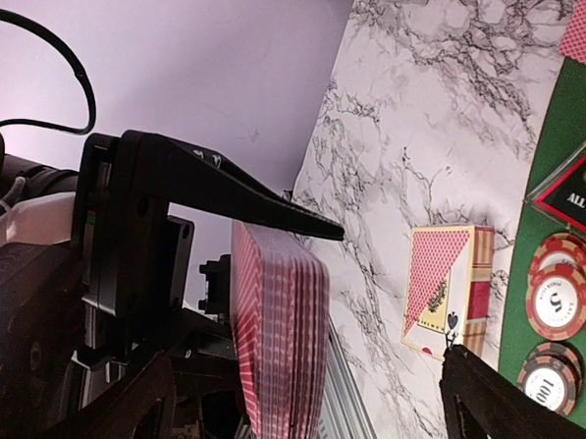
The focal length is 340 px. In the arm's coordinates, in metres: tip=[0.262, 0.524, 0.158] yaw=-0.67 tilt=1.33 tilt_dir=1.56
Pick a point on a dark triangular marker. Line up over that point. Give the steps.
Dark triangular marker: pixel (581, 193)
Spot straight below the gripper: (309, 372)
Error right in the picture ~ 0.040 m
Error up in the picture ~ 0.065 m
Picture right, in the arm's axes = (cos(yaw), sin(yaw)) = (cos(-0.67), sin(-0.67)) = (0.784, -0.621)
Picture up, in the arm's axes = (-sin(yaw), cos(yaw)) = (0.621, 0.784)
Move = error right * picture right + error up * picture up = 0.040 * (0.784, -0.621) + 0.065 * (0.621, 0.784) = (0.072, 0.026) m
Goal = tip + move = (0.262, 0.524) + (0.072, 0.026) = (0.334, 0.550) m
Length of the move = sqrt(0.072**2 + 0.026**2) = 0.077 m
Lined up already (within 0.02 m)? 0.077 >= 0.02, so no
